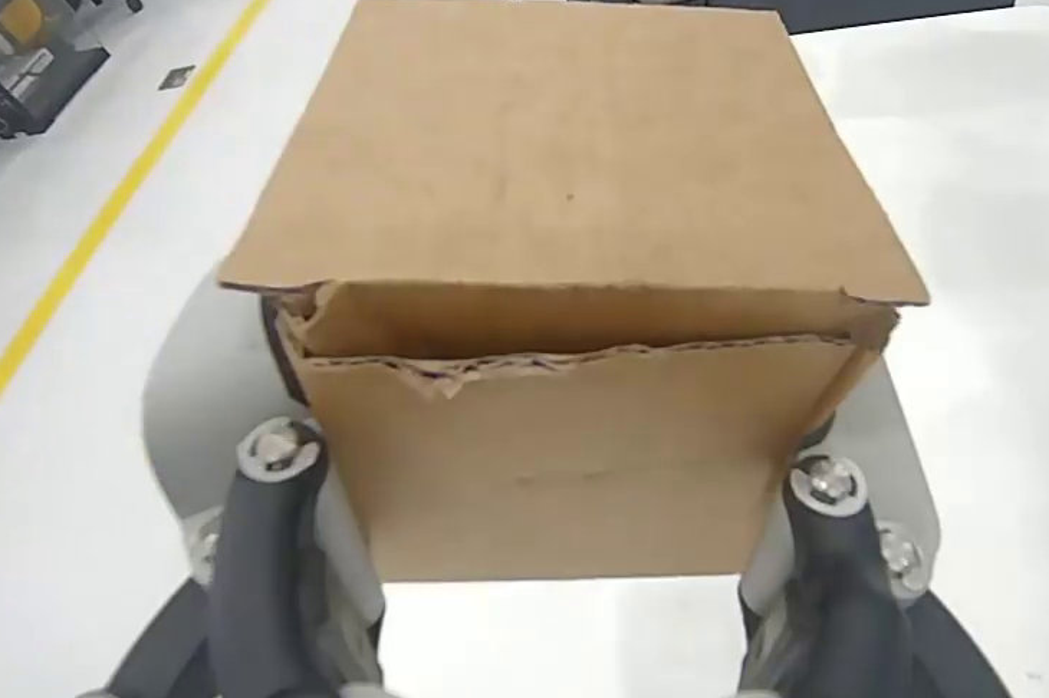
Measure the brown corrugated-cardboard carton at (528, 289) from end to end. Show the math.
True size ≈ 7.9 cm
Edges: (250, 289), (921, 289)
Size in pixels = 921 − 250 = 671 px
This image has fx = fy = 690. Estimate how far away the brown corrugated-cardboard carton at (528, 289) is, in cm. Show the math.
Depth = focal length × true size / size in pixels = 690 × 7.9 / 671 = 8.1 cm
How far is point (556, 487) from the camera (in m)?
0.105
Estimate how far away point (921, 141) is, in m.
0.494
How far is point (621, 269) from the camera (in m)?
0.082
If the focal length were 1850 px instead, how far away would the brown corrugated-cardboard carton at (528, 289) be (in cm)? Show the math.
Depth = focal length × true size / size in pixels = 1850 × 7.9 / 671 = 21.8 cm
